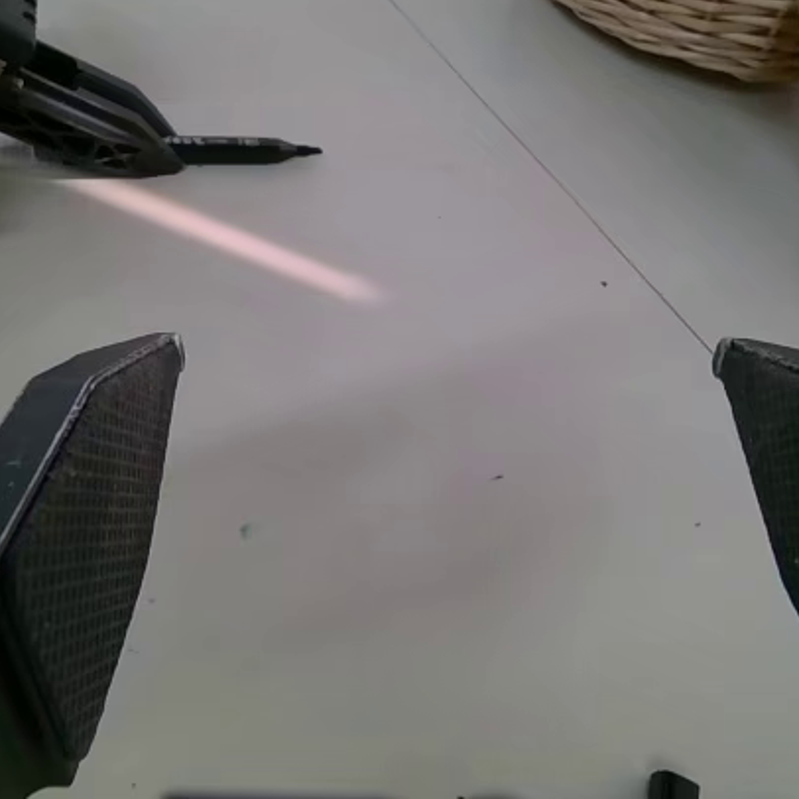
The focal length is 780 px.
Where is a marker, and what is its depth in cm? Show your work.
Position in the image: (199, 150)
Opposite edges: (174, 150), (321, 150)
Span in the image = 321 − 174 = 147 px
Real span ≈ 6.6 cm
Distance = focal length × real span ÷ span in the image = 780 × 6.6 ÷ 147 = 35.0 cm
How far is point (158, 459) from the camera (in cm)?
9.5
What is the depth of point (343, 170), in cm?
34.4
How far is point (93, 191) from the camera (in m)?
0.304
